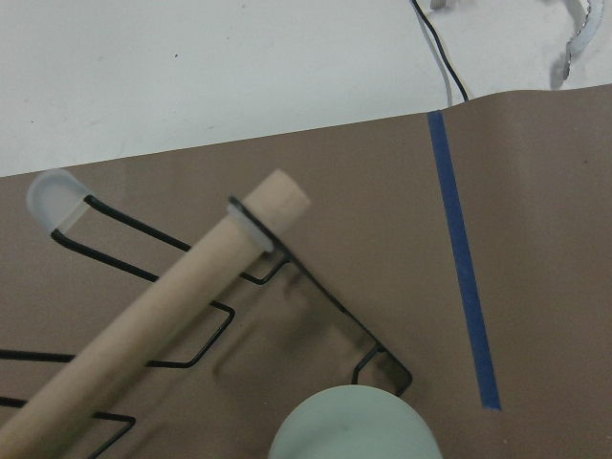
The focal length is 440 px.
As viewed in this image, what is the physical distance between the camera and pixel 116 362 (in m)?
0.11

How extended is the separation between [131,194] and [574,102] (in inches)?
12.45

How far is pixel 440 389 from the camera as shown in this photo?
26.1 centimetres

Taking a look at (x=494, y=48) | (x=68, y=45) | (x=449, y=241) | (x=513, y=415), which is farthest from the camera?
(x=68, y=45)

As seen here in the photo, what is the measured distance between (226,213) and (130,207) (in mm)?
74

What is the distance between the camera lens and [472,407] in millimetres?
256

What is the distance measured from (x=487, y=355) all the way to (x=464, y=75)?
285mm

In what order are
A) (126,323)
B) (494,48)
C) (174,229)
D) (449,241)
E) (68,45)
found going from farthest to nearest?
1. (68,45)
2. (494,48)
3. (174,229)
4. (449,241)
5. (126,323)

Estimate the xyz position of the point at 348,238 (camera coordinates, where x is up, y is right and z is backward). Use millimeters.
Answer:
(-4, 28, -296)

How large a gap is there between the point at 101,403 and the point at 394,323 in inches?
7.74

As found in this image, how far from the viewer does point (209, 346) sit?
11.38 inches

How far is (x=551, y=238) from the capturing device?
10.82 inches

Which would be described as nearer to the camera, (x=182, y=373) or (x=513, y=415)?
(x=513, y=415)

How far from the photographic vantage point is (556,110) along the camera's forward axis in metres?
0.30

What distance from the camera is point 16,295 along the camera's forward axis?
321mm

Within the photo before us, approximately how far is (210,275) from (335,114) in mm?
362

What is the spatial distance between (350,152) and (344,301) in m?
0.10

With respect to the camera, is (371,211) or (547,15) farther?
(547,15)

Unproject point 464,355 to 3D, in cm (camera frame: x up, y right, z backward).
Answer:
(-7.3, 9.4, -26.4)

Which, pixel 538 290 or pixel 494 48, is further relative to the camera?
pixel 494 48

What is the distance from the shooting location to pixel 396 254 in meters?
0.29

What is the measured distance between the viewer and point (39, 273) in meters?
0.32

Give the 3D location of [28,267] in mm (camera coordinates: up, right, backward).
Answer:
(-26, -205, -327)
